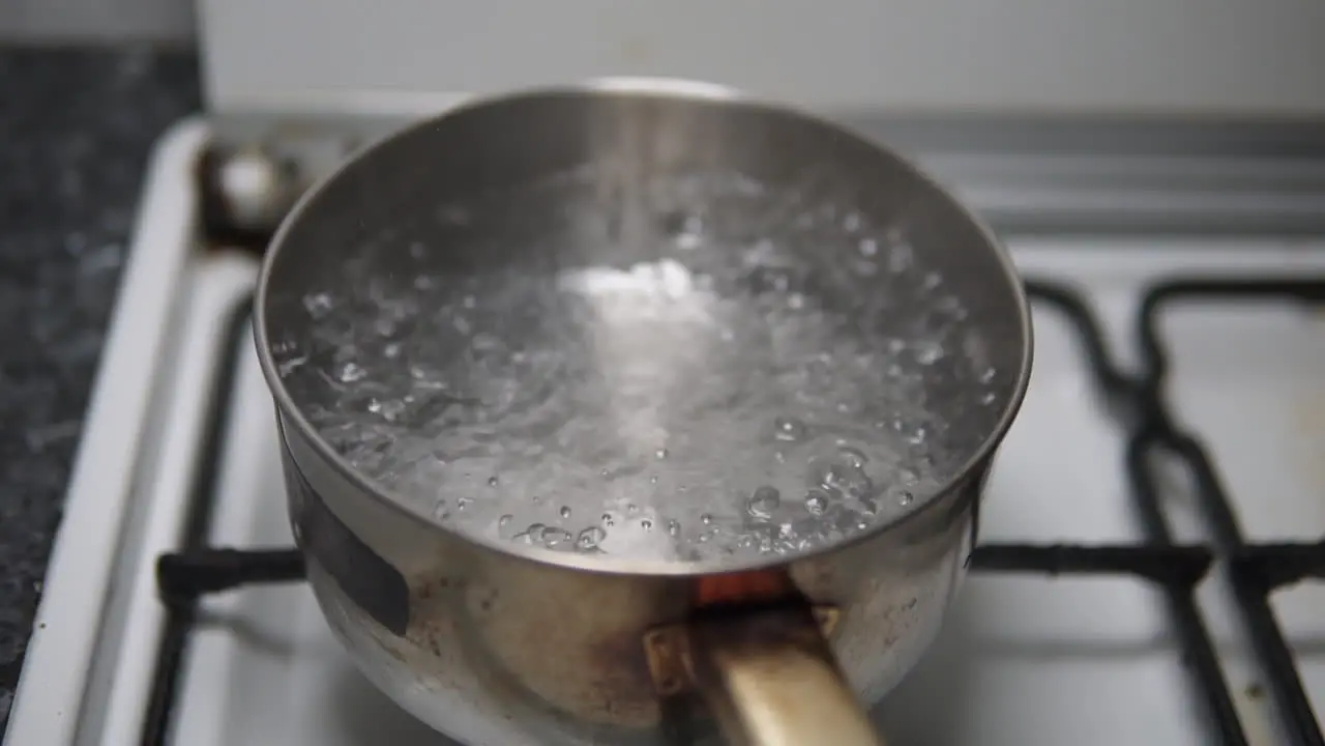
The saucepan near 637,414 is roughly 17 centimetres across.
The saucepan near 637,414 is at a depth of 47 centimetres.
